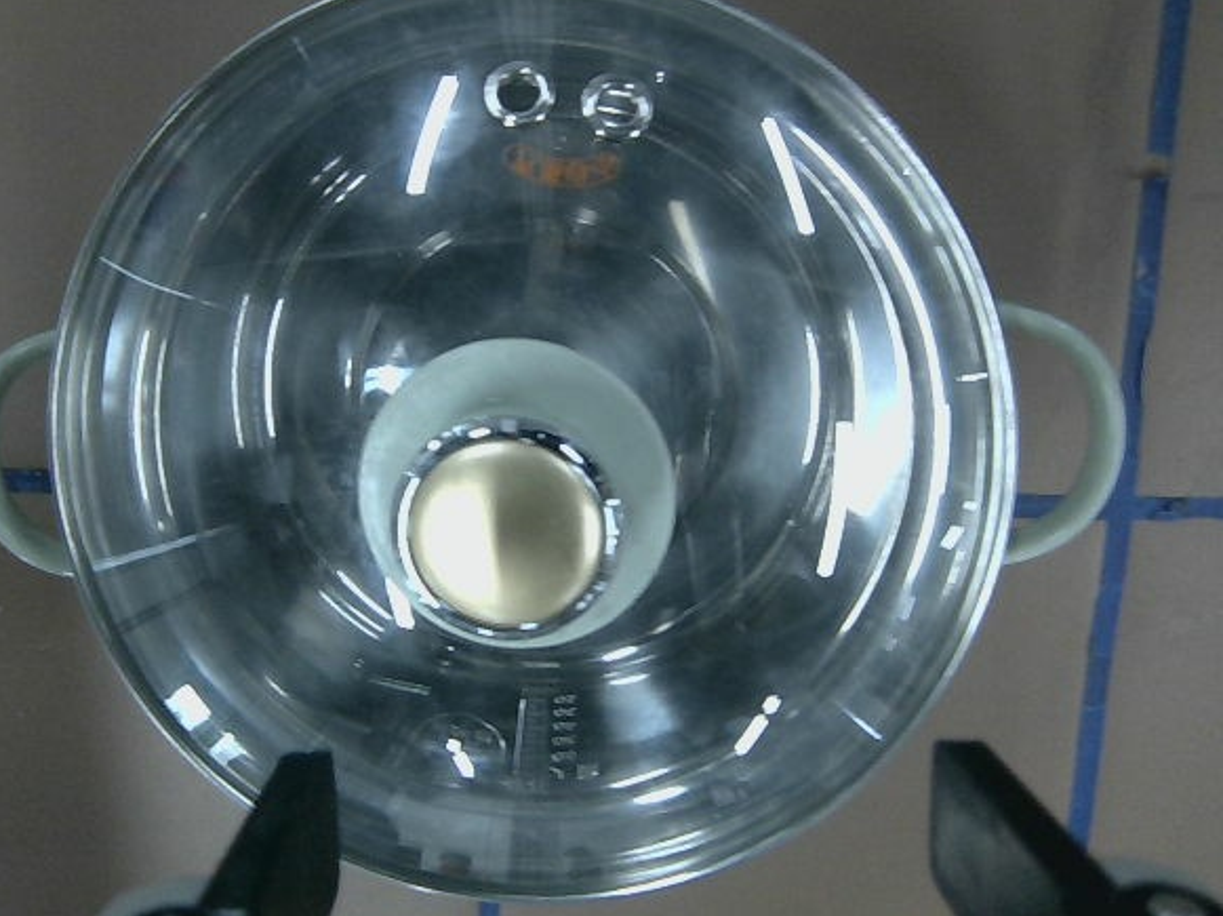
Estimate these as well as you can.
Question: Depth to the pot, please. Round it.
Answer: Approx. 19 centimeters

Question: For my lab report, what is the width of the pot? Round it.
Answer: Approx. 24 centimeters

